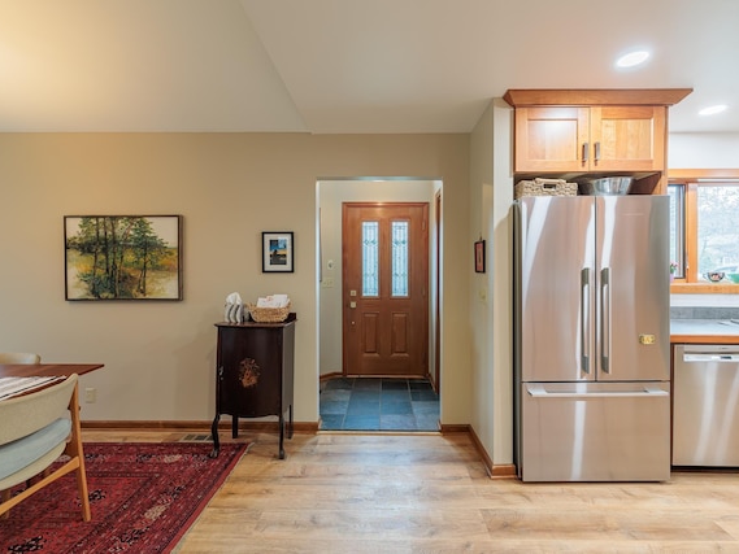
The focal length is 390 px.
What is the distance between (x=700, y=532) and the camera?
1966 mm

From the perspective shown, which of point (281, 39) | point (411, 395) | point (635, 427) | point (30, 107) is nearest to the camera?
point (281, 39)

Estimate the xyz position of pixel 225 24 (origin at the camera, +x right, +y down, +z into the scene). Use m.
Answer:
(-0.75, -1.32, 2.06)

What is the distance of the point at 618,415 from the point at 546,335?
2.20ft

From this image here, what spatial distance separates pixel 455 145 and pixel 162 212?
2.46m

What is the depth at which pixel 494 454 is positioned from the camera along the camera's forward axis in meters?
2.54

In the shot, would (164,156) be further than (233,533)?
Yes

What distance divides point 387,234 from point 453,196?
5.54 ft

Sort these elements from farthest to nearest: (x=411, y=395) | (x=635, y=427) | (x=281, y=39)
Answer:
(x=411, y=395), (x=635, y=427), (x=281, y=39)

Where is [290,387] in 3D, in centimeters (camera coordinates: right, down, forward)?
(-61, 85, 307)

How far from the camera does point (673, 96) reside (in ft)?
7.99

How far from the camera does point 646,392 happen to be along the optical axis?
2393mm

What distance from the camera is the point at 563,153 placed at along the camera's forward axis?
2.48 meters

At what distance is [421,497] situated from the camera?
2.31 metres

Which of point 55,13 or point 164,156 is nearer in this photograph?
point 55,13

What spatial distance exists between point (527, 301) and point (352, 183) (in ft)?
9.75

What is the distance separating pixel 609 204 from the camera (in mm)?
2335

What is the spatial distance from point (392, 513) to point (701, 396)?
2.07 m

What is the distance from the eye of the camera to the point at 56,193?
3.30m

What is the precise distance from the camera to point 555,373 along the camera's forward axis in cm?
239

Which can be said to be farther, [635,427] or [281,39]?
[635,427]

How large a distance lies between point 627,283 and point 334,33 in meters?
2.17

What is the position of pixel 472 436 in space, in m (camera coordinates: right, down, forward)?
(0.81, 1.26, 3.09)
